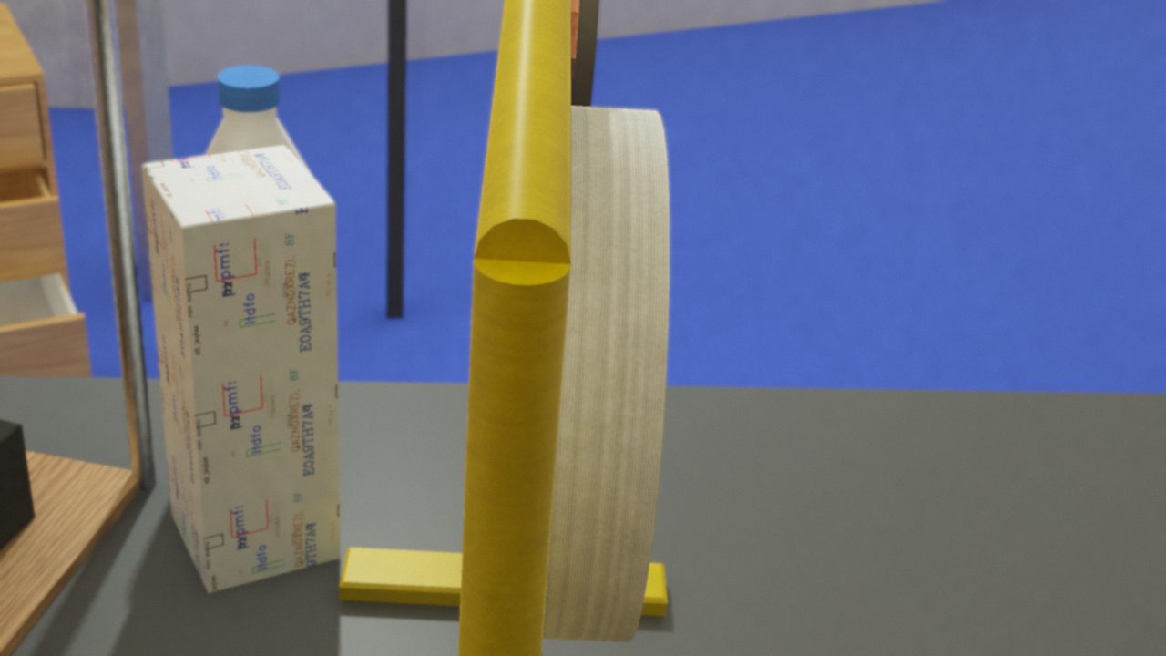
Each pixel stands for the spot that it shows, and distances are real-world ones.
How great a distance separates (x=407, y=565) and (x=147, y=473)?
6.22 inches

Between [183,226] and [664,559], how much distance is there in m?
0.304

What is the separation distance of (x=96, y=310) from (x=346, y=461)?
83.14 inches

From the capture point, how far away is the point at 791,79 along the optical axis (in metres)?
4.115

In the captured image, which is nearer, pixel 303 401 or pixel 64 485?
pixel 303 401

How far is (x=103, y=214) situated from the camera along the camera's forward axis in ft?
10.242

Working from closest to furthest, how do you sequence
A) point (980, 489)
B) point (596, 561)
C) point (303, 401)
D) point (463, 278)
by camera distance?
point (596, 561) → point (303, 401) → point (980, 489) → point (463, 278)

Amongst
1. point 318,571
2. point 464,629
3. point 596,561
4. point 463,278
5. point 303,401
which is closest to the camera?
point 464,629

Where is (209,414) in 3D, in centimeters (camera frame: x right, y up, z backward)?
(-17.0, -3.9, -67.4)

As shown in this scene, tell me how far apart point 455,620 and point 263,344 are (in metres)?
0.165

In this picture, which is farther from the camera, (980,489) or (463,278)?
(463,278)

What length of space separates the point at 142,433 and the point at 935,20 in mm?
4243

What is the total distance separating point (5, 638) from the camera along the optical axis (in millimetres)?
677

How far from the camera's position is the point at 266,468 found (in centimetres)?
70.4

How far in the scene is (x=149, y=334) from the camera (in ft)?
8.933

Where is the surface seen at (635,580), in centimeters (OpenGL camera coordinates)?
(0.9, -4.3, -25.4)

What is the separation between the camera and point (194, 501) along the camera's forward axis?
0.711 metres

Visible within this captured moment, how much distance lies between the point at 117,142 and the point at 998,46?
415.2cm

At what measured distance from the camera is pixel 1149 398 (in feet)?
3.102

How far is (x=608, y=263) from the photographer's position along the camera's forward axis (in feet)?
0.802

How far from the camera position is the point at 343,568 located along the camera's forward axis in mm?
731

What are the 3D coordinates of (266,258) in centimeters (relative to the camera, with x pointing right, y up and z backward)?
(-13.9, 3.0, -64.9)
